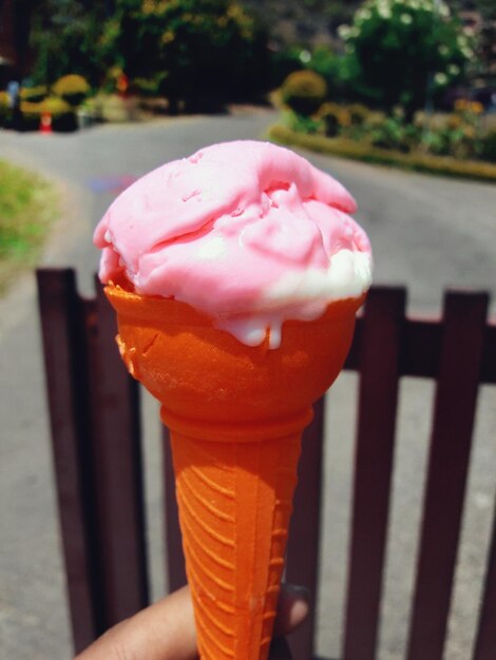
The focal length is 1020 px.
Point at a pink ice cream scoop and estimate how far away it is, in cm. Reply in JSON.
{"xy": [237, 238], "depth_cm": 23.3}
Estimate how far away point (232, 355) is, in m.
0.235
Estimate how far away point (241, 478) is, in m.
0.254
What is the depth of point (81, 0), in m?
0.288
